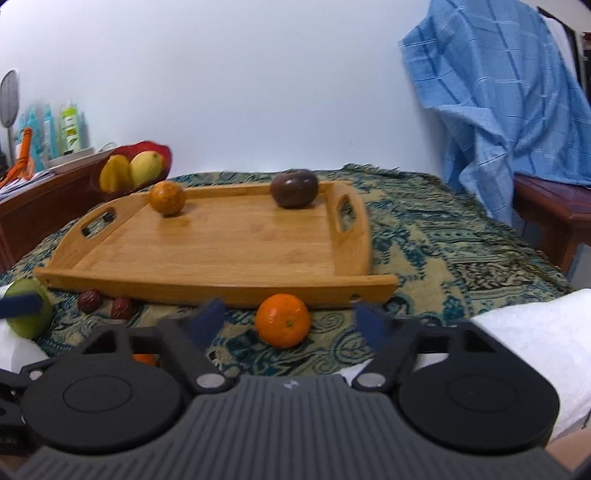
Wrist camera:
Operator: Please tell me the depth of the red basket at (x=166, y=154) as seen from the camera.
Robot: 24.2 inches
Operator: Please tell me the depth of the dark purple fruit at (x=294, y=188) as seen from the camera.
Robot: 13.6 inches
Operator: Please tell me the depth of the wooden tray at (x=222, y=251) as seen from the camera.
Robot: 10.8 inches
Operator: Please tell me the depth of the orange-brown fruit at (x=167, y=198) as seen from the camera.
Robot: 13.6 inches
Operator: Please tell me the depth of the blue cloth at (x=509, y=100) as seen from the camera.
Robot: 19.1 inches
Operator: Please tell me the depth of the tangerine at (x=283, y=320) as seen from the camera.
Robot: 6.6 inches
